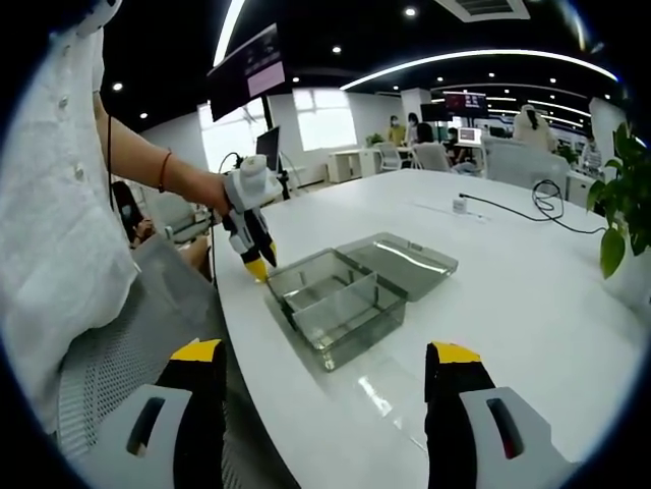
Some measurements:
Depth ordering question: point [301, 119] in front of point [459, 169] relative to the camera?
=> Nope
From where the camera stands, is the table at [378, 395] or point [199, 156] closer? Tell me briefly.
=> That's the table at [378, 395].
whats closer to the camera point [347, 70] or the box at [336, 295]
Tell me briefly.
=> The box at [336, 295] sits closer.
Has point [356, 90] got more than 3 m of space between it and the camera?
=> Yep
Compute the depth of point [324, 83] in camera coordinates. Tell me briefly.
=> Estimated at 4.56 m.
